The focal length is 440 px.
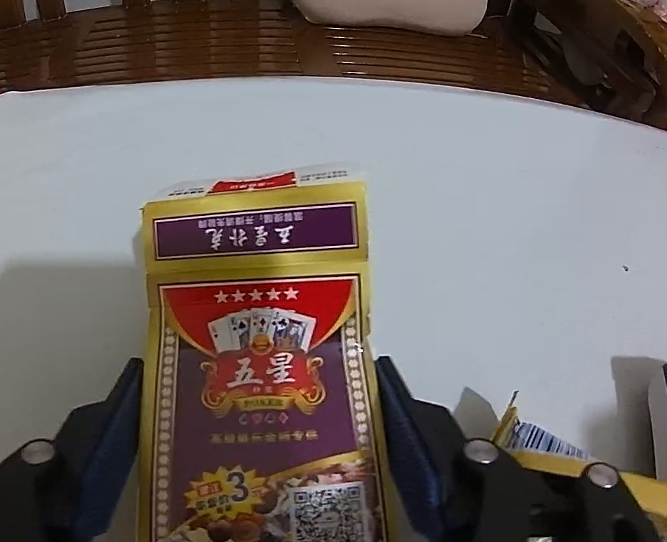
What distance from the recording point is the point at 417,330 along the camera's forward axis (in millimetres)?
142

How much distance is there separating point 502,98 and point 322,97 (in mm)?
116

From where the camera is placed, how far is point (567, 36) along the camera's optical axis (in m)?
0.72

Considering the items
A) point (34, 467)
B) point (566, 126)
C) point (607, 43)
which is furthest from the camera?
point (607, 43)

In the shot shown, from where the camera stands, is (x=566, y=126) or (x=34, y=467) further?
(x=566, y=126)

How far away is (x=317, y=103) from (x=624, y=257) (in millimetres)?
169

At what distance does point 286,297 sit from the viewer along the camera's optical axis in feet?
0.36

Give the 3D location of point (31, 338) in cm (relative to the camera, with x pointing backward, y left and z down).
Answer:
(-11.7, 9.7, 2.3)

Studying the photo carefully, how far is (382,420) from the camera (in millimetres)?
102

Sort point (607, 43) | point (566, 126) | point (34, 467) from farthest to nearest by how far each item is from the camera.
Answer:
point (607, 43) > point (566, 126) > point (34, 467)

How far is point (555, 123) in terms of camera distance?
0.24 meters

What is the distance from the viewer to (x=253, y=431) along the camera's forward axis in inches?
3.81

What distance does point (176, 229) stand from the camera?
10.8 cm

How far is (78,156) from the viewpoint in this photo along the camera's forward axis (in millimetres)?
168

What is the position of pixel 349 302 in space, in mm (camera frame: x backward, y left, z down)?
(-111, -4, 8)

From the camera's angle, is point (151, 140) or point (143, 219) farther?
point (151, 140)

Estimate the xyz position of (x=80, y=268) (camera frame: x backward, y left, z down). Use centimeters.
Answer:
(-13.6, 8.8, 0.0)

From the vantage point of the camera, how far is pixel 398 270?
15.5cm

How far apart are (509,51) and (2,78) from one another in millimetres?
1073

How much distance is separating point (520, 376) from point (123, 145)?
18.6 centimetres

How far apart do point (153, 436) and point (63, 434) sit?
0.074 feet

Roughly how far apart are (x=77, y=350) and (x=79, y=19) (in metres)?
1.00

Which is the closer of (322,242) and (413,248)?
(322,242)
